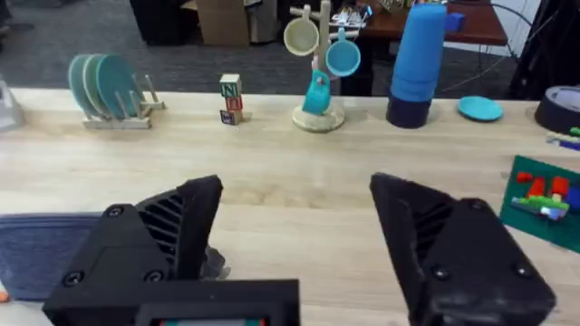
viewer distance to the point at (293, 131):
60.1 centimetres
depth to the point at (467, 156):
53.7 centimetres
estimated depth of the point at (117, 198):
48.3 centimetres
far object the point at (439, 62) vs the point at (493, 301):
the point at (439, 62)
lens-to-point at (98, 80) distance:
56.0 centimetres
